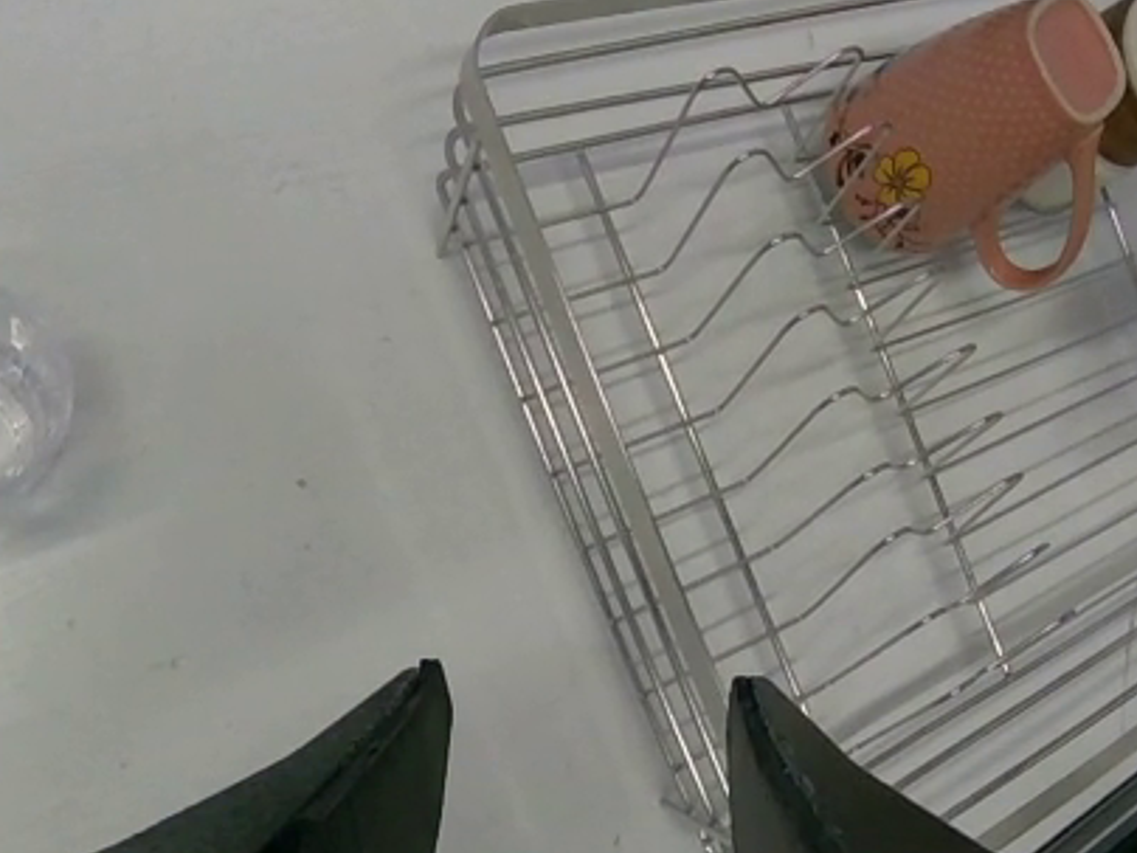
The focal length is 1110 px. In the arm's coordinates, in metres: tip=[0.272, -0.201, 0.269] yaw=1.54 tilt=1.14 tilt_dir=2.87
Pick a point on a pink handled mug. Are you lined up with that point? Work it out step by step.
Pink handled mug: at (1000, 99)
Spot straight below the gripper: (264, 746)
Gap right in the image ~ 0.231 m
Gap up in the image ~ 0.244 m
Image right, in the arm's axes = (cos(yaw), sin(yaw)) = (cos(1.54), sin(1.54)) = (0.031, 1.000)
Image up, in the arm's axes = (-sin(yaw), cos(yaw)) = (-1.000, 0.031)
Move = gap right * image right + gap up * image up = 0.231 * (0.031, 1.000) + 0.244 * (-1.000, 0.031) = (-0.237, 0.239) m
Target = tip + move = (0.272, -0.201) + (-0.237, 0.239) = (0.035, 0.038) m
Length of the move = sqrt((-0.237)**2 + 0.239**2) = 0.337 m
Lined up (within 0.02 m)? 0.337 >= 0.02, so no
